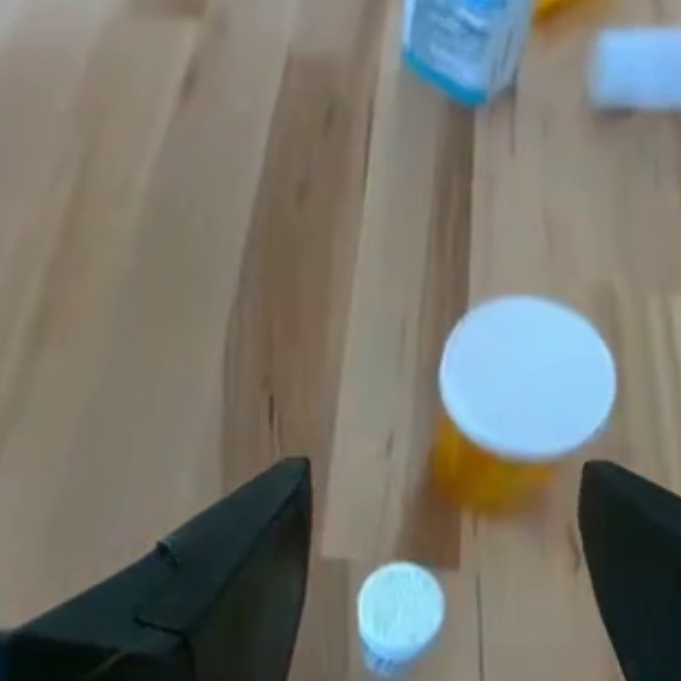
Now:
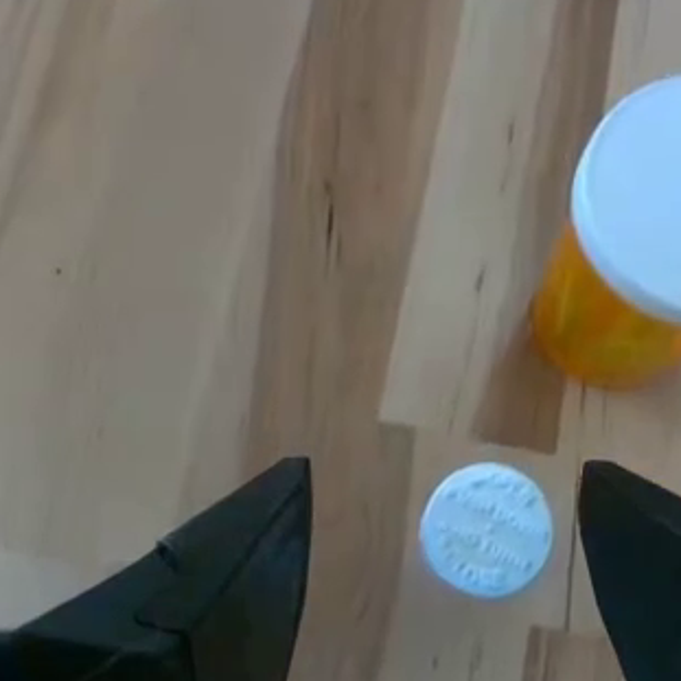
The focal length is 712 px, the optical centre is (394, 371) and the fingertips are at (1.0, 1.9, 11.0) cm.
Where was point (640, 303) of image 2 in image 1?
[499, 451]
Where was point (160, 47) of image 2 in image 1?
[129, 287]
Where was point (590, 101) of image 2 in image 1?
[457, 301]
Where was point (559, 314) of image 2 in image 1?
[451, 463]
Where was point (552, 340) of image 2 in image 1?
[448, 484]
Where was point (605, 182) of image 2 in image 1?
[462, 376]
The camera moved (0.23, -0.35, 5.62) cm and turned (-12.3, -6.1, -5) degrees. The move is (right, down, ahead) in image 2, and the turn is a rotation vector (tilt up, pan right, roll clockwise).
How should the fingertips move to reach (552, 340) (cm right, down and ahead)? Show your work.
Same point in image 1: (448, 484)
Lens distortion: small
Without the rotation = (448, 484) rotated by (12.3, 6.1, 5) degrees = (521, 338)
Parallax in x = 521 - 552 = -31 px
Pixels from centre = 521 - 394 = 127 px
Depth = (focal length * move right - pixels from centre * move ahead) / parallax = (712 * 0.23 - 127 * 5.62) / (-31) = (163.76 - 713.74) / (-31) = -549.98 / (-31) = 17.7 cm
Right of the camera = (x - centre x) * depth / focal length = (552 - 394) * 17.7 / 712 = 3.9 cm
Down from the camera = (y - centre y) * depth / focal length = (340 - 371) * 17.7 / 712 = -0.8 cm
From the fingertips = (right, down, depth) - fingertips = (3.9, -0.8, 17.7) - (1.0, 1.9, 11.0) = (2.9, -2.7, 6.7) cm
If I closed now, would that point be between the fingertips? no
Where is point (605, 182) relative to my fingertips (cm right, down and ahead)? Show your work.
Same point in image 1: (462, 376)
Lens distortion: small
Without the rotation = (462, 376) rotated by (12.3, 6.1, 5) degrees = (548, 229)
Parallax in x = 548 - 605 = -57 px
Pixels from centre = 548 - 394 = 154 px
Depth = (focal length * move right - pixels from centre * move ahead) / parallax = (712 * 0.23 - 154 * 5.62) / (-57) = (163.76 - 865.48) / (-57) = -701.72 / (-57) = 12.3 cm
Right of the camera = (x - centre x) * depth / focal length = (605 - 394) * 12.3 / 712 = 3.6 cm
Down from the camera = (y - centre y) * depth / focal length = (182 - 371) * 12.3 / 712 = -3.3 cm
From the fingertips = (right, down, depth) - fingertips = (3.6, -3.3, 12.3) - (1.0, 1.9, 11.0) = (2.6, -5.2, 1.3) cm
If I closed now, would that point be between the fingertips? no
